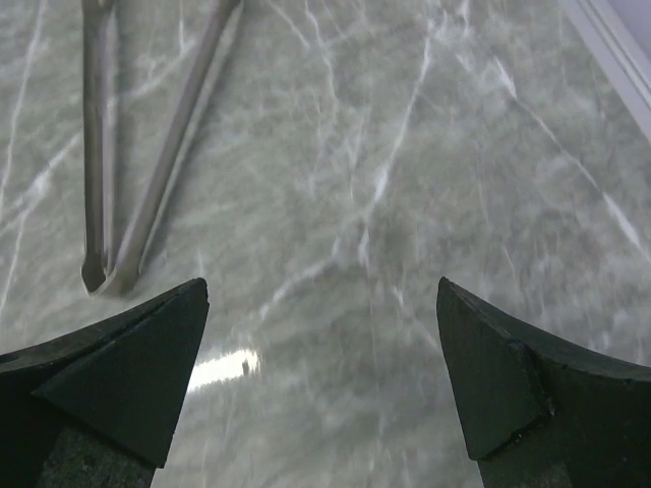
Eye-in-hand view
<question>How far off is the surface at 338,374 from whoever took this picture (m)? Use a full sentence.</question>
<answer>Relative to the camera, the surface at 338,374 sits at a depth of 0.207 metres.</answer>
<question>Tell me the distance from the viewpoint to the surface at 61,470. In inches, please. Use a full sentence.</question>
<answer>The depth of the surface at 61,470 is 2.9 inches.</answer>
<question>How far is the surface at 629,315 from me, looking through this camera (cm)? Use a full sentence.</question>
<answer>The surface at 629,315 sits 20.4 centimetres from the camera.</answer>
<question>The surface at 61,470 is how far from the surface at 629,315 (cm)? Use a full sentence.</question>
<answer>The distance from the surface at 629,315 to the surface at 61,470 is 24.1 centimetres.</answer>
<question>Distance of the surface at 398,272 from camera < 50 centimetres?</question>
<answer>yes</answer>
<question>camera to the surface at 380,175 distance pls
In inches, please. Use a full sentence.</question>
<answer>From the lens, the surface at 380,175 is about 9.5 inches away.</answer>
